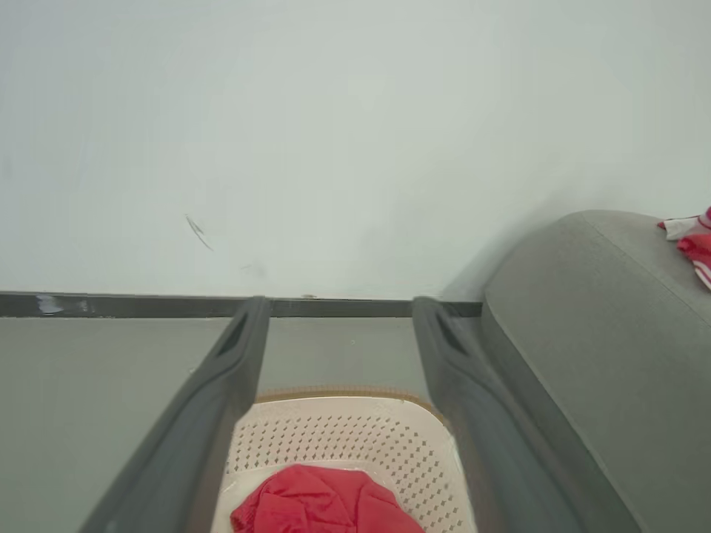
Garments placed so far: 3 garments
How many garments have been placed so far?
3 garments have been placed so far.
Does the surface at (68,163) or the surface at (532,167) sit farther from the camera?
The surface at (532,167)
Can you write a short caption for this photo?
A robot gripper reaches over a laundry basket beside a grey sofa.
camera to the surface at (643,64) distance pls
Around 48.4 cm
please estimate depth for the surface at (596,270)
Around 50.5 cm
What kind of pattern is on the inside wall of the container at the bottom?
It is covered in rows of small holes.
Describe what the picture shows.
Two dark gripper fingers point towards a pale basket with red cloth in it, on a grey floor by a white wall, with a grey padded piece of furniture on the right that has a red and white cloth on top.
